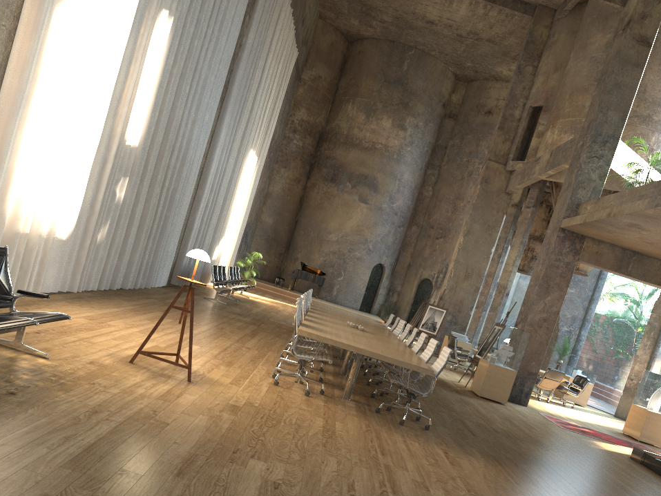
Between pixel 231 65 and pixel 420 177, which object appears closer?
pixel 231 65

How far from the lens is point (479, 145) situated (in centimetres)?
2700

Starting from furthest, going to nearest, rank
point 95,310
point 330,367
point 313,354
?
point 330,367
point 95,310
point 313,354

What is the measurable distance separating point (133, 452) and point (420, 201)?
25.5 metres

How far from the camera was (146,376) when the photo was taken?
18.6 feet

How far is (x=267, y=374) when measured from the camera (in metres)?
7.53

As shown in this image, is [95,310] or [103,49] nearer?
[103,49]

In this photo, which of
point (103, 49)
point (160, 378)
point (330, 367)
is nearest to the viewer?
point (160, 378)

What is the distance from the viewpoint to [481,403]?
36.5ft

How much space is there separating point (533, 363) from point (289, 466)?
9770mm

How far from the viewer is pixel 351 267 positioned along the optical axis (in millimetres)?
26376

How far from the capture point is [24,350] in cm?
527

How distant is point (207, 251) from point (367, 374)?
8.29 metres

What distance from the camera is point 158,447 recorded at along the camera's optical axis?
3.89 meters

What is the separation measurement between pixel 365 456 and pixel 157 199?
25.4 feet

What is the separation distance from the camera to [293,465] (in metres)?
4.36

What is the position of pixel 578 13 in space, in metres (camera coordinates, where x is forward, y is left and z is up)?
(19.47, -7.51, 7.02)

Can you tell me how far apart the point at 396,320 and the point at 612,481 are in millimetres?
5839

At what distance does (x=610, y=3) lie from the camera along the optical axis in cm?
1384

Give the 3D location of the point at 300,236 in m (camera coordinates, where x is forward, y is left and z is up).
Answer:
(27.38, 1.35, 0.48)

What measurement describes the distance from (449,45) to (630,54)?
13.0 m

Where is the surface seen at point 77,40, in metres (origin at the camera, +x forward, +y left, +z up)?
(7.18, 2.83, 2.29)

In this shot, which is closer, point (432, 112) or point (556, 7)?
point (556, 7)
